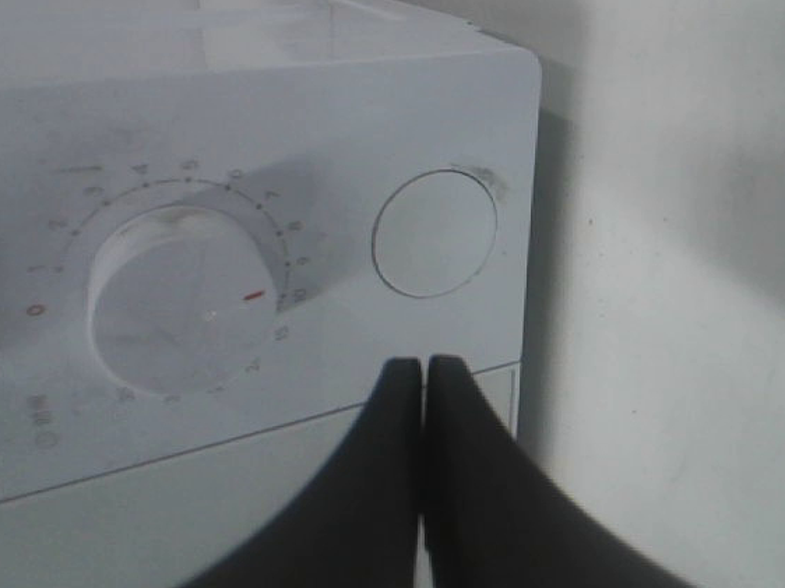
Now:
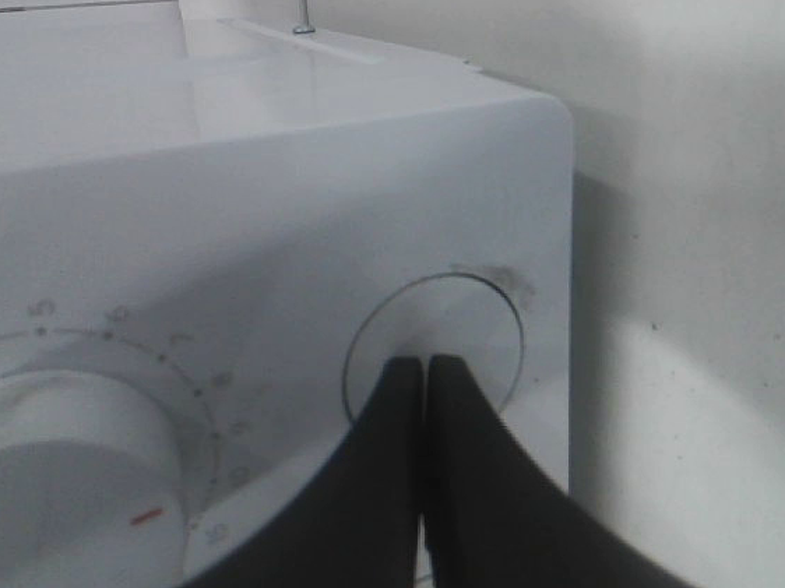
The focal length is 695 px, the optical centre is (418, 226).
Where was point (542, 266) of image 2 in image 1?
[513, 170]
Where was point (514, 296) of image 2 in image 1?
[492, 190]
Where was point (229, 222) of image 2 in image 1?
[307, 119]
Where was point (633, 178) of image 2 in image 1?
[583, 114]
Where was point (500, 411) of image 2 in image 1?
[477, 273]
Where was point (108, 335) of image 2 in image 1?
[228, 187]
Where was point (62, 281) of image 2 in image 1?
[203, 148]
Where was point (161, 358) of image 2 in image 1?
[258, 206]
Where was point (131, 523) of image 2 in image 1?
[245, 298]
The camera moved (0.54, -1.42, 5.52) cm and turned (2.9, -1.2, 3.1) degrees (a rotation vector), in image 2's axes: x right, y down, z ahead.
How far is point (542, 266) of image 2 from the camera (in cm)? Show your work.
Same point in image 1: (513, 170)
Lens distortion: small
With the camera's turn undone = (513, 170) rotated by (-2.9, 1.2, -3.1) degrees = (525, 200)
Parallax in y = 200 − 266 = -66 px
Pixels from centre = 200 − 226 = -26 px
Depth = (focal length × move down − pixels from centre × move ahead) / parallax = (695 × (-1.42) − (-26) × 5.52) / (-66) = (-986.9 − (-143.52)) / (-66) = -843.38 / (-66) = 12.8 cm
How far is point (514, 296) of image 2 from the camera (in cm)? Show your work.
Same point in image 1: (492, 190)
Lens distortion: small
With the camera's turn undone = (492, 190) rotated by (-2.9, 1.2, -3.1) degrees = (506, 221)
Parallax in y = 221 − 296 = -75 px
Pixels from centre = 221 − 226 = -5 px
Depth = (focal length × move down − pixels from centre × move ahead) / parallax = (695 × (-1.42) − (-5) × 5.52) / (-75) = (-986.9 − (-27.6)) / (-75) = -959.3 / (-75) = 12.8 cm
